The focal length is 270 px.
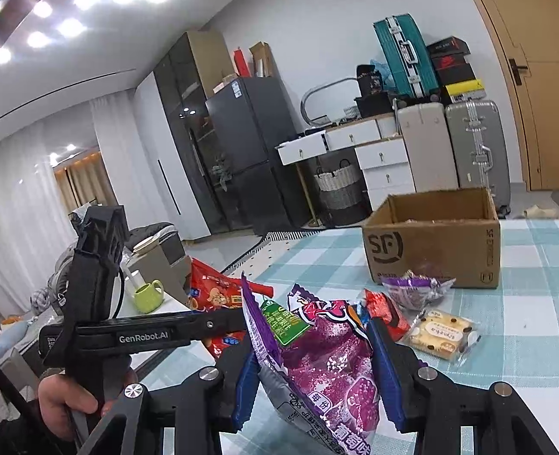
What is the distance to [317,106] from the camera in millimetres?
2566

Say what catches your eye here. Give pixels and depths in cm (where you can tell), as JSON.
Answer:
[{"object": "red pack", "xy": [384, 312]}, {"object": "clear cake pack", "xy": [442, 333]}, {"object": "purple snack bag", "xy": [330, 365], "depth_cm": 9.3}, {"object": "small purple pack", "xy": [416, 289], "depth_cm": 29.7}]

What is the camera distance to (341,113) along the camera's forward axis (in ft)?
7.75

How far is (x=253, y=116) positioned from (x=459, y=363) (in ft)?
8.28

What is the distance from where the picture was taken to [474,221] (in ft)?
0.95

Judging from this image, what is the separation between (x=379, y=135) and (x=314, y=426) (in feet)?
6.58

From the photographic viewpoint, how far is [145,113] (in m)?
3.42

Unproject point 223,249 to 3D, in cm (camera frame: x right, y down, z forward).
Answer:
(-65.3, 24.0, 303.4)

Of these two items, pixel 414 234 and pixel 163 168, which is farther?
pixel 163 168

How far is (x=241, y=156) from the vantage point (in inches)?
104.58

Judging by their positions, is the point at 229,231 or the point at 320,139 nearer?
the point at 320,139

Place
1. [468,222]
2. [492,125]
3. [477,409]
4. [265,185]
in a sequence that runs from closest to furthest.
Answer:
[477,409]
[468,222]
[492,125]
[265,185]

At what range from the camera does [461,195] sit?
418 millimetres

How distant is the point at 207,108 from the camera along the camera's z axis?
2.65m

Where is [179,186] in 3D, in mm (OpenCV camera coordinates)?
(-1454, -613, 3607)

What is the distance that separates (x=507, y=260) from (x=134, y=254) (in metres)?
1.80

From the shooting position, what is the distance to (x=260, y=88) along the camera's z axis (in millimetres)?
2466

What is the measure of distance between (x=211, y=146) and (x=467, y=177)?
2649 mm
